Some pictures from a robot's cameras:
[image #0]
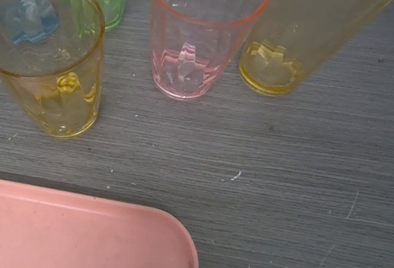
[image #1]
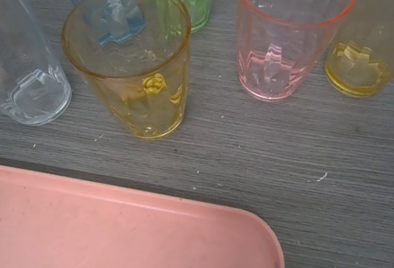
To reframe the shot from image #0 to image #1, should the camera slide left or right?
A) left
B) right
A
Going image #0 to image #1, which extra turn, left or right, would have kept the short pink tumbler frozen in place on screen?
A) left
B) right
B
